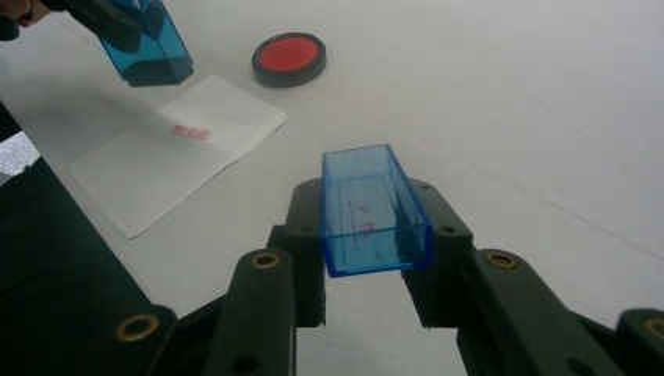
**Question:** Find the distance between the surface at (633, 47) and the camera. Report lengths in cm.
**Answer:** Relative to the camera, the surface at (633, 47) sits at a depth of 28.2 cm.

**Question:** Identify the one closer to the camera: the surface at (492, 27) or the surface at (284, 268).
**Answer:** From the camera's viewpoint, the closer of the surface at (492, 27) and the surface at (284, 268) is the surface at (284, 268).

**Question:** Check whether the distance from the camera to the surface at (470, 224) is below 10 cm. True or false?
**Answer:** false

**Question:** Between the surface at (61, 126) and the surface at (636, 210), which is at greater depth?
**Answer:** Between the surface at (636, 210) and the surface at (61, 126), the one that lies farther from the camera is the surface at (61, 126).

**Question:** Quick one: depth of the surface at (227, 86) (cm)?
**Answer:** The scene depth at the surface at (227, 86) is 31.2 cm.

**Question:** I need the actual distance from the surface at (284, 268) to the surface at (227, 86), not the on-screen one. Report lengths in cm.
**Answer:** Between the surface at (284, 268) and the surface at (227, 86), the distance is 28.0 cm.

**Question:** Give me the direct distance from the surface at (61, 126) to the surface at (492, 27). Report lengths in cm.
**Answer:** From the surface at (61, 126) to the surface at (492, 27) it is 40.9 cm.

